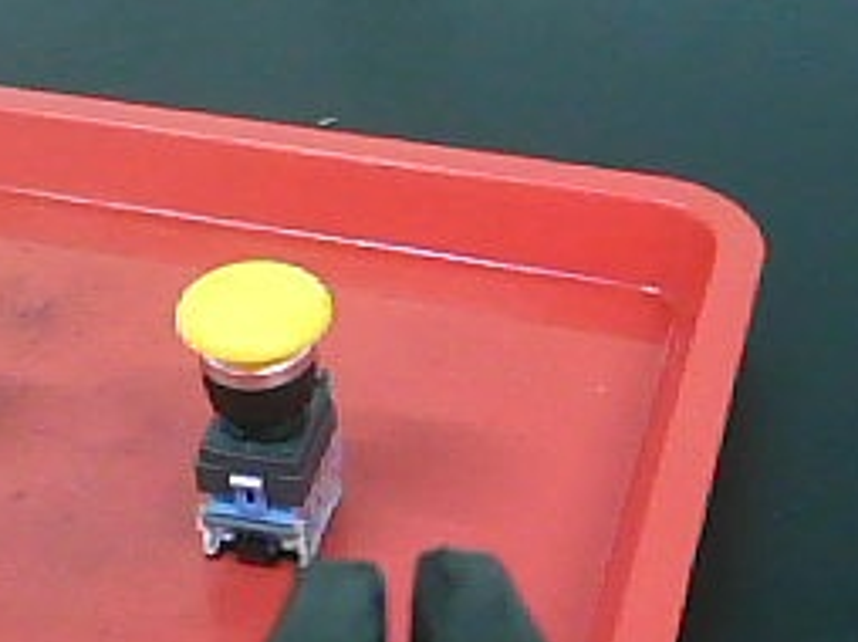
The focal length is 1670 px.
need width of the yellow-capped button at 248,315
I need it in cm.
3.8cm
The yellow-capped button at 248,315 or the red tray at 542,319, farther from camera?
The red tray
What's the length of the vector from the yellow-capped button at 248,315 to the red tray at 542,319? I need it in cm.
14.6cm
